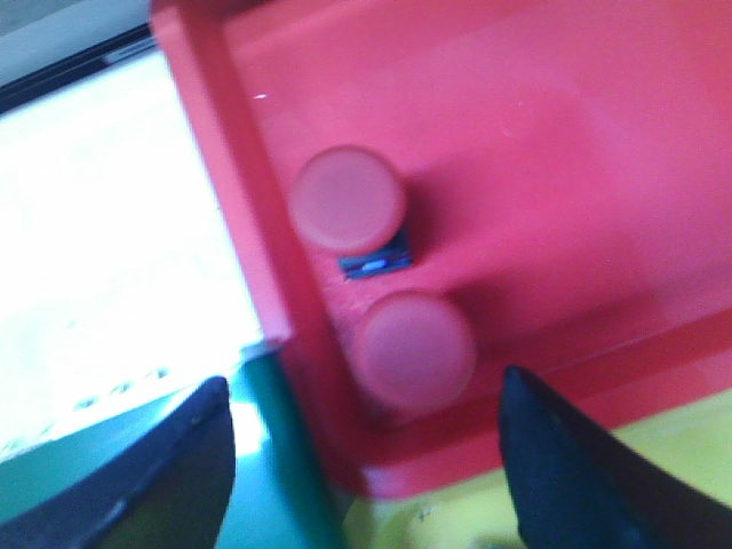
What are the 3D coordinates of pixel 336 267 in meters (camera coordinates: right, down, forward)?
(-0.012, 0.003, 0.256)

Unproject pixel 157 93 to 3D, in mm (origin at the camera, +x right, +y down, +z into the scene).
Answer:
(-102, -83, 282)

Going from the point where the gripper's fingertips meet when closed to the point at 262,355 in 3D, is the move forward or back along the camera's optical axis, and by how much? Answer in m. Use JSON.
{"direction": "forward", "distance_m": 0.070}

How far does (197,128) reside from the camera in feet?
0.79

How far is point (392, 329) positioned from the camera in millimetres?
174

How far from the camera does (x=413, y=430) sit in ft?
0.77

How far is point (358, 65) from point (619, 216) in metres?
0.14

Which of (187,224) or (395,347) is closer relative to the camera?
(395,347)

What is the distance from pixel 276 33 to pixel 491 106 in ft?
0.36

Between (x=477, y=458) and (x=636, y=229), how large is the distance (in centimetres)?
11.7

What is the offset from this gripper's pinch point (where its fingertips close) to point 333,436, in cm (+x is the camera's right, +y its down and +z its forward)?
(-1.4, 3.5, 9.9)

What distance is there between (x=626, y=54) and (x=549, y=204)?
7.5cm

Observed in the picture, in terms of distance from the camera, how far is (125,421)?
0.612 feet

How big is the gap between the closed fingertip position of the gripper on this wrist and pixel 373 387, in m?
0.06

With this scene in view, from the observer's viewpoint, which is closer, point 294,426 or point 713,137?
point 294,426

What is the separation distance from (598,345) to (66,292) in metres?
0.24

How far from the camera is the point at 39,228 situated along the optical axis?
0.28 m

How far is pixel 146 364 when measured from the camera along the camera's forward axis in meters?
0.26

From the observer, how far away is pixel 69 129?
28.6 cm

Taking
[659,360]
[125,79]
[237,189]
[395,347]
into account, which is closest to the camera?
[395,347]

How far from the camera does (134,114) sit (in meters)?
0.28

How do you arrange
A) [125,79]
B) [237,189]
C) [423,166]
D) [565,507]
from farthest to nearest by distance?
[125,79]
[423,166]
[237,189]
[565,507]

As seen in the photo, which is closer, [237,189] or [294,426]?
[294,426]

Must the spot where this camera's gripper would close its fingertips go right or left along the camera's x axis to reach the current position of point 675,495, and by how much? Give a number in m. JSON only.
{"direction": "right", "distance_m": 0.035}

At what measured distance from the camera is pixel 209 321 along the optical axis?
0.26 metres

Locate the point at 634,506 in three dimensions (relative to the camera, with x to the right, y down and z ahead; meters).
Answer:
(0.032, 0.029, 0.068)

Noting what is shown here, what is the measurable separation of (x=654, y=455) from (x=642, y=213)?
99mm
